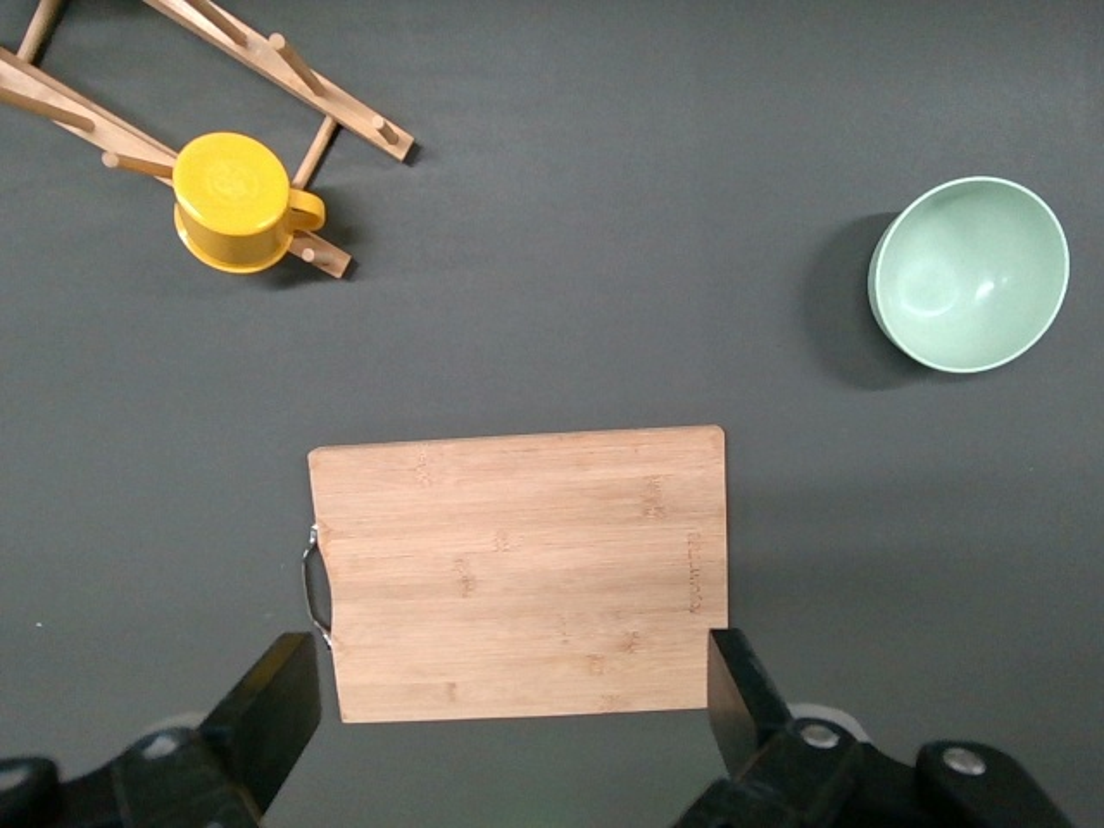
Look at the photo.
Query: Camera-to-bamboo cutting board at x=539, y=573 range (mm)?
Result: roughly 546 millimeters
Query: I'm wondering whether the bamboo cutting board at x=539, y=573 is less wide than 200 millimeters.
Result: nope
